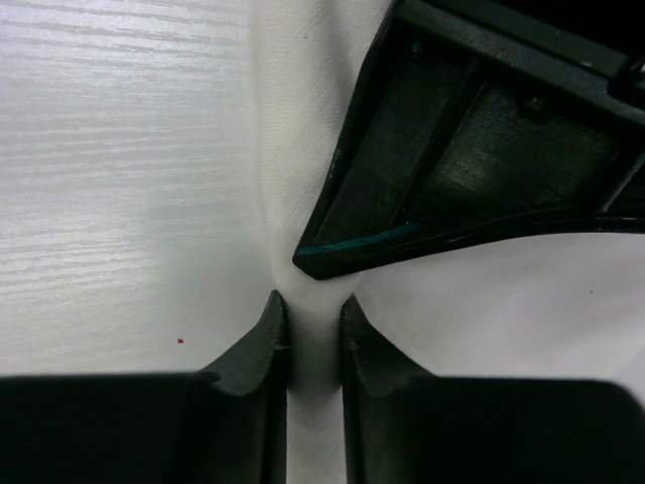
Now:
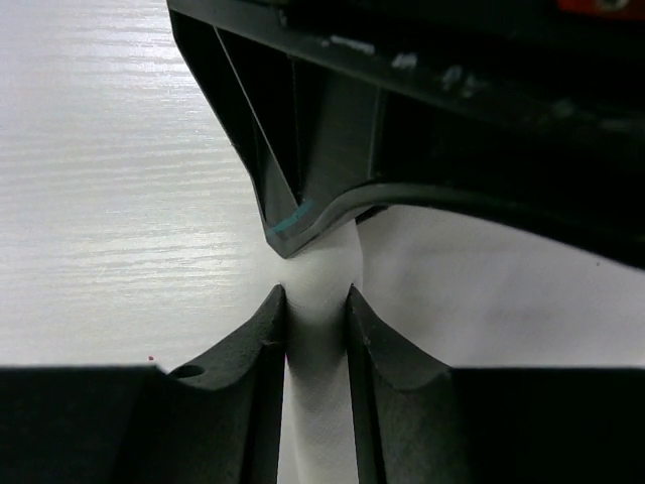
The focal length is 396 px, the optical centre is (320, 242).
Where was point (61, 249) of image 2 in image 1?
[73, 222]
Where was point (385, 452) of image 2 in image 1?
on the gripper
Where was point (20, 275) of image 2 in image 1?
[18, 256]
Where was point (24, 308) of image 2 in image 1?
[24, 294]
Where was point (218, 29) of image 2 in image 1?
moved
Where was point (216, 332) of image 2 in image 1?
[251, 306]
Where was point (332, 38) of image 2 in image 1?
moved
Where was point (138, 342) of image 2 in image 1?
[166, 324]
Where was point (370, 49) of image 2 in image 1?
moved
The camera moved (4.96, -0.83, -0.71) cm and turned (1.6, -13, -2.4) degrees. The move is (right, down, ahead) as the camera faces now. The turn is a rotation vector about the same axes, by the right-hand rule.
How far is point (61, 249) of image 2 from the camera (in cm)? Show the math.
In image 1: (73, 222)
Lens distortion: small
With the camera's turn undone = (73, 222) rotated by (-1.6, 13, 2.4) degrees = (185, 227)
Shift in x = 185 − 61 = 124 px
Pixels from centre = 185 − 320 = -135 px
Depth = (focal length × move right − pixels from centre × move ahead) / shift = (396 × 4.96 − (-135) × (-0.71)) / 124 = (1964.16 − 95.85) / 124 = 1868.31 / 124 = 15.1 cm
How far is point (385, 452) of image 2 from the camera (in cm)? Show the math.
In image 1: it moves with the camera, so can't triangulate
Estimated depth ≈ 6.2 cm
